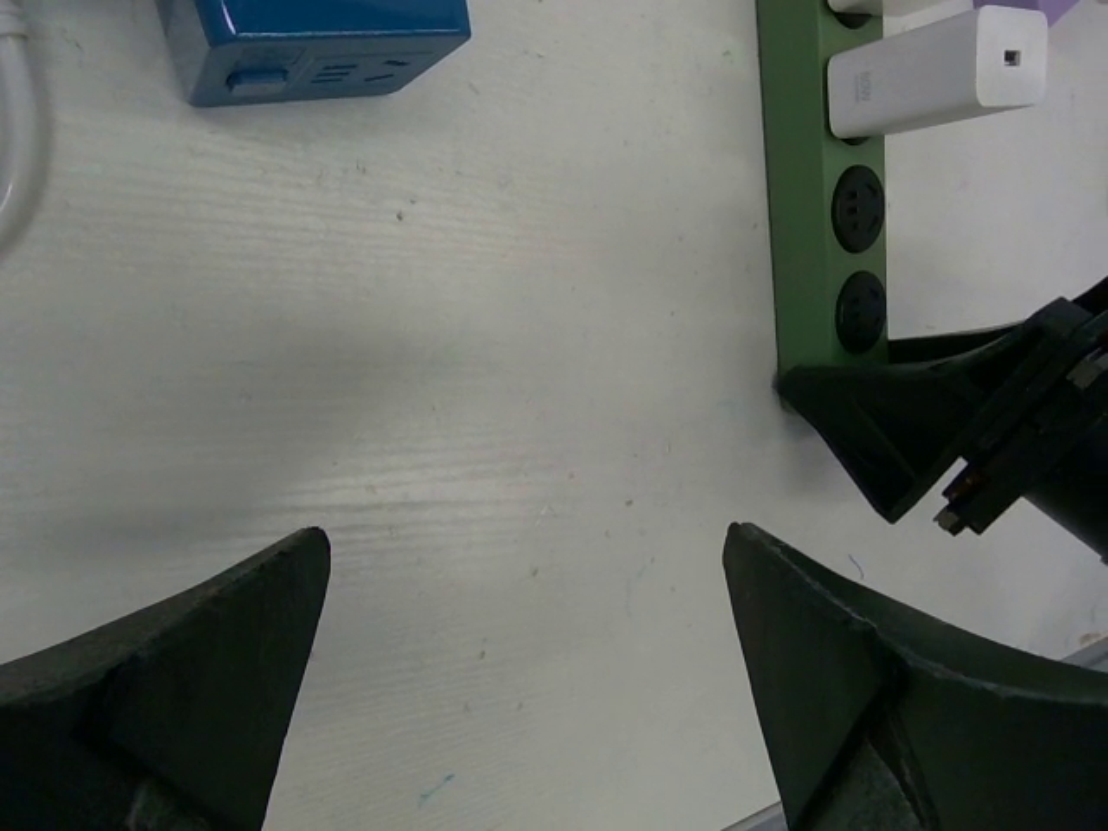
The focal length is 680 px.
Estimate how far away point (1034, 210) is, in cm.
43.4
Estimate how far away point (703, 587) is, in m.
0.32
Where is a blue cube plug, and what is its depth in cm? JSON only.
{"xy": [239, 51], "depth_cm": 13.7}
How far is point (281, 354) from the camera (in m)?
0.20
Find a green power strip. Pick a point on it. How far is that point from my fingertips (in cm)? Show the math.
Where the fingertips would meet: at (527, 532), depth ≈ 14.8 cm
Green power strip: at (802, 33), depth ≈ 26.5 cm
Ahead = object depth - fingertip depth = 26.5 - 14.8 = 11.7 cm
Right of the fingertips ≈ 10.2 cm
Down from the fingertips ≈ -17.8 cm
Straight-line distance = √(ahead² + right² + down²) = √(11.7² + 10.2² + (-17.8)²) = 23.6 cm
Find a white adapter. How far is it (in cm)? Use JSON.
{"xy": [972, 64], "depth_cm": 22.0}
